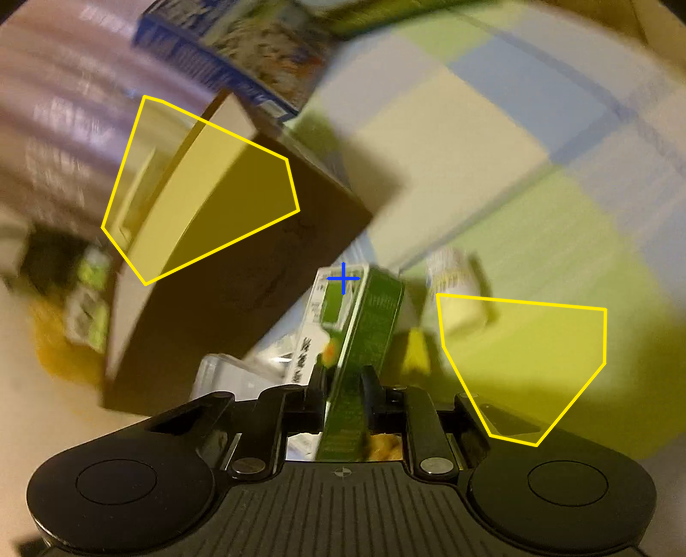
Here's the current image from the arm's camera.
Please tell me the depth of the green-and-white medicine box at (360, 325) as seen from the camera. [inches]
5.5

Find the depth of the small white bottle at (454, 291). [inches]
6.6

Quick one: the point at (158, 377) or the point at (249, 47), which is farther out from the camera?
point at (249, 47)

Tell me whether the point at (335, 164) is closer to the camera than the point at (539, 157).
no

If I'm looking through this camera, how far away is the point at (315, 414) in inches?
3.7

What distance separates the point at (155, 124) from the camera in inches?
43.7

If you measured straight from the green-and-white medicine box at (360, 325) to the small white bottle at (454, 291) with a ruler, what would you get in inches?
2.5

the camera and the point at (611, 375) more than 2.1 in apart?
yes

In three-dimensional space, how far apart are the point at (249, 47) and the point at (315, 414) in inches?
18.0

